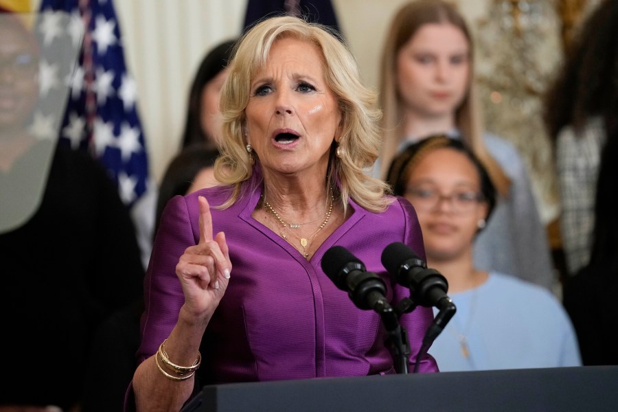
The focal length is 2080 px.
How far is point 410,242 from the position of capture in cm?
434

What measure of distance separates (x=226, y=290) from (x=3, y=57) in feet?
8.95

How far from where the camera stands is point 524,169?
9.15m

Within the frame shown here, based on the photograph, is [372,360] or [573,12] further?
[573,12]

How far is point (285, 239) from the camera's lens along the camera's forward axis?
4.23 m

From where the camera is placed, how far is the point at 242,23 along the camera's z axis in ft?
34.1

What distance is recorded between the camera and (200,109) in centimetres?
846

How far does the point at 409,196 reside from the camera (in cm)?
720

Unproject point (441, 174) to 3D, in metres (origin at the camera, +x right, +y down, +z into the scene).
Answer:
(0.46, -0.11, 7.23)

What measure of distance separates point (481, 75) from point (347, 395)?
8.63 m

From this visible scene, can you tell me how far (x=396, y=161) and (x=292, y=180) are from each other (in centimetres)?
313

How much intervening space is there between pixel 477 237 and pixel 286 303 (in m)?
4.61

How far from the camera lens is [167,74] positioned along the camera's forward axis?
36.0 feet

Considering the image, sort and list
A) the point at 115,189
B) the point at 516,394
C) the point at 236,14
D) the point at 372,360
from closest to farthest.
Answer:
the point at 516,394, the point at 372,360, the point at 115,189, the point at 236,14

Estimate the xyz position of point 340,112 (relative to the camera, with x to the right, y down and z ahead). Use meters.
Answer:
(0.07, -0.20, 4.34)

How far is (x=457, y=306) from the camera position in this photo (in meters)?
6.98

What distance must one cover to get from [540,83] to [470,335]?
16.9ft

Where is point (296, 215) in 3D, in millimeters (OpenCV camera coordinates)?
(-26, 21, 4328)

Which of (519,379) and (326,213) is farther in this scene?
(326,213)

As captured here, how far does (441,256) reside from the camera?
7.06 meters

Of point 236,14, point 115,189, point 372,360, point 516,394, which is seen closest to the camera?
point 516,394

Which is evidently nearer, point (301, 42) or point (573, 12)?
point (301, 42)

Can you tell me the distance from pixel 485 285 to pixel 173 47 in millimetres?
4220
